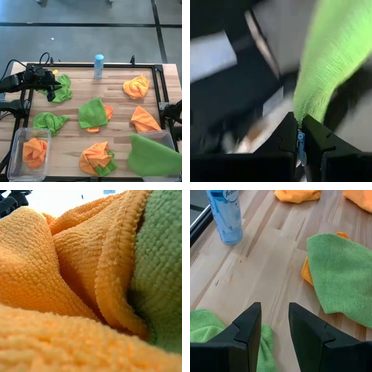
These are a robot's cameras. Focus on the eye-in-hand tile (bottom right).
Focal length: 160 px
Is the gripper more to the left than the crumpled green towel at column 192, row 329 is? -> no
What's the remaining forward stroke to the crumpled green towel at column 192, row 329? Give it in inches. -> About 5.7 inches.
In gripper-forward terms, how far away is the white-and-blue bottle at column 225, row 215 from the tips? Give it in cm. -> About 25.2 centimeters.
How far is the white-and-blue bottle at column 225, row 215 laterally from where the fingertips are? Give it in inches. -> 3.3 inches to the left or so.
